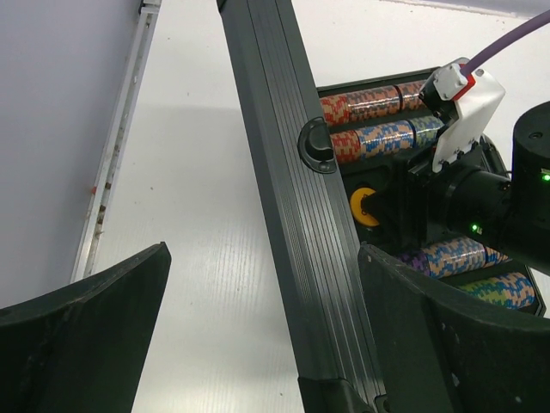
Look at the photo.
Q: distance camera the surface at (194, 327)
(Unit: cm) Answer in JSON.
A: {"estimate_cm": 40.9}
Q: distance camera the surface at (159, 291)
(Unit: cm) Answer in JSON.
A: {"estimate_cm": 13.9}
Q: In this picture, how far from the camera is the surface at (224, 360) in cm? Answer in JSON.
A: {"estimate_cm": 40.0}
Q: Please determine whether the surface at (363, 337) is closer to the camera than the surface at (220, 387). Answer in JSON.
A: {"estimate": true}
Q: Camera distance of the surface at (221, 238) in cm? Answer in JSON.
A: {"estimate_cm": 43.8}
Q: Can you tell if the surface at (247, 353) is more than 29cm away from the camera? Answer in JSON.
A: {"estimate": true}
